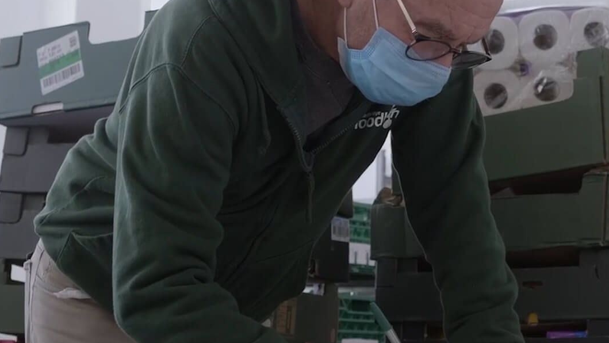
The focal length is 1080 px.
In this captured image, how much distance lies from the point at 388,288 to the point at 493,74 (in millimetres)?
478

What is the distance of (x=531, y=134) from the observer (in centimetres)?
203

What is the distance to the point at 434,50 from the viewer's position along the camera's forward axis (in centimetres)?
122

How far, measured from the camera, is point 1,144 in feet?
17.1

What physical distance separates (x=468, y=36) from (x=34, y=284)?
2.04 ft

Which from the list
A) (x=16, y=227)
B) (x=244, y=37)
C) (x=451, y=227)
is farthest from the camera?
(x=16, y=227)

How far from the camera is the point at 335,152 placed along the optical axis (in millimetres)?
1309

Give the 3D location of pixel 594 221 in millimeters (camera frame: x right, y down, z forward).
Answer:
(514, 88, 1905)

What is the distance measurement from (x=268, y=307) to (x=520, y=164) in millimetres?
814

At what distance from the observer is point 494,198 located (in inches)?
80.6

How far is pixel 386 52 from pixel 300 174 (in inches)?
7.0

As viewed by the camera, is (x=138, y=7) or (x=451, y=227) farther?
(x=138, y=7)

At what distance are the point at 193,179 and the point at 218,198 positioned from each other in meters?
0.04

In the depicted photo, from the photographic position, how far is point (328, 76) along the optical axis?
1299 mm

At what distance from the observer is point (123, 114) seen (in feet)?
3.84

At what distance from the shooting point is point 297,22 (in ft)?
4.07

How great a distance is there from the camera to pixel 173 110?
1079 millimetres

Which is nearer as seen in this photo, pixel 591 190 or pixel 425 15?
pixel 425 15

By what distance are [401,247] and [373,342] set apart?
0.66m

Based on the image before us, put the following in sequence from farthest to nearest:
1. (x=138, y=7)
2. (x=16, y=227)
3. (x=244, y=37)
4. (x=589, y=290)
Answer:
(x=138, y=7), (x=16, y=227), (x=589, y=290), (x=244, y=37)

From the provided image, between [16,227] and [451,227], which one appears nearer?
[451,227]

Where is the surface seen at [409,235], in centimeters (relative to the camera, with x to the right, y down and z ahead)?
(21, 12, 212)

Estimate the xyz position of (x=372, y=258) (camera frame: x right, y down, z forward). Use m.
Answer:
(0.14, 0.18, 2.20)
